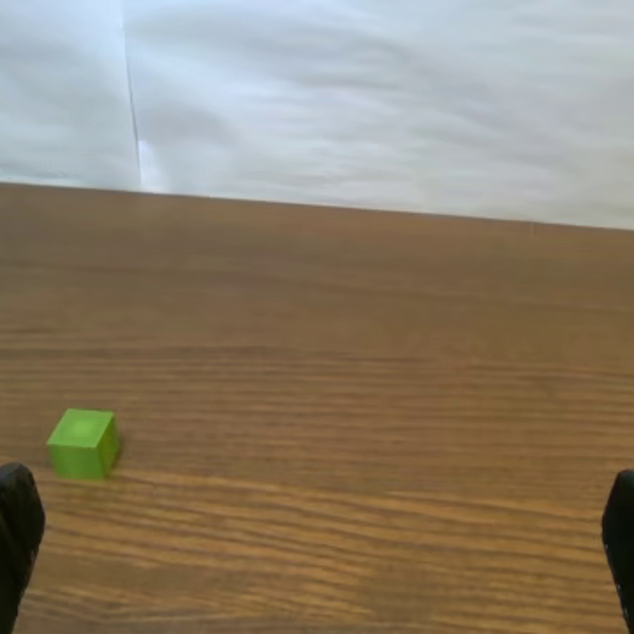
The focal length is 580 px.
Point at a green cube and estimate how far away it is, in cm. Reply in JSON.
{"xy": [85, 437], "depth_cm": 30.5}
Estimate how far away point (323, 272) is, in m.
0.514
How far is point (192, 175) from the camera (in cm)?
62.8
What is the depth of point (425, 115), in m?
0.574
